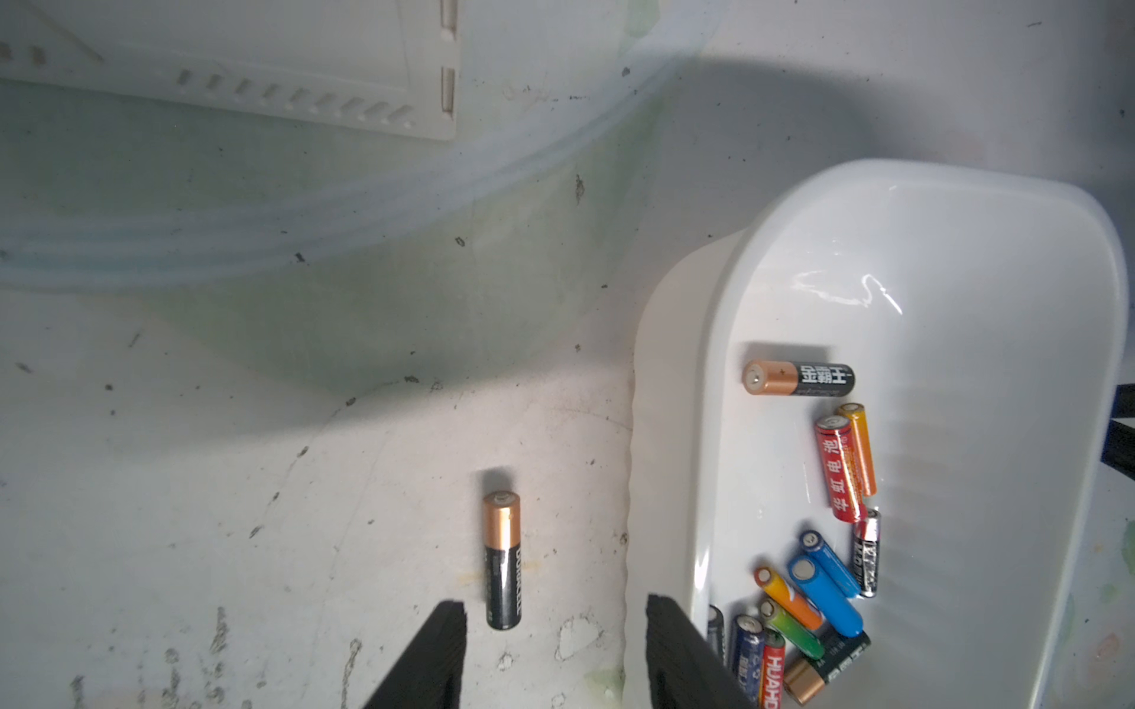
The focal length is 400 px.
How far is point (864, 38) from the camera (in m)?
0.16
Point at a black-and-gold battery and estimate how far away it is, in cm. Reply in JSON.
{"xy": [503, 562], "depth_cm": 14.9}
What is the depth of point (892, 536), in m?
0.20
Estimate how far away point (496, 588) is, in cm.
15.1
